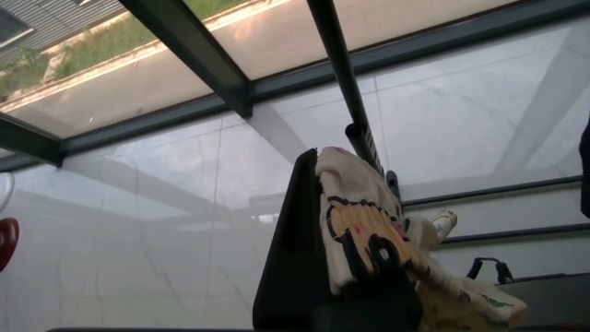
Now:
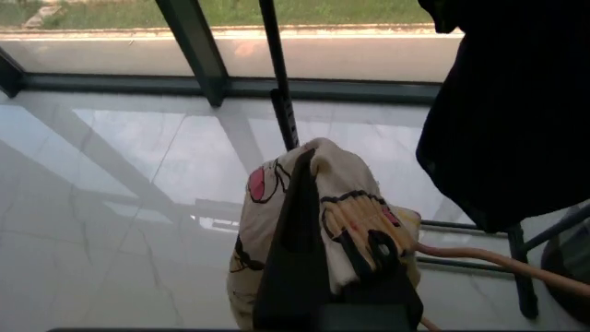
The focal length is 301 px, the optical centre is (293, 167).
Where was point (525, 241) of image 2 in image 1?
out of view
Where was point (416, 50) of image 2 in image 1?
out of view
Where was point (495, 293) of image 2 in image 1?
out of view
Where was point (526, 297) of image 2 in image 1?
out of view
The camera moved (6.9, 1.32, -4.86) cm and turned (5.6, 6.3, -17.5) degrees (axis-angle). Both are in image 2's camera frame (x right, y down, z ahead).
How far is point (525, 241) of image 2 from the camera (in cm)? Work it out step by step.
Same point in image 1: out of view, so can't triangulate
Estimated depth ≈ 77.7 cm
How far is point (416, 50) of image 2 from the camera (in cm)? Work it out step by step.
Same point in image 1: out of view, so can't triangulate
Estimated depth ≈ 94.9 cm
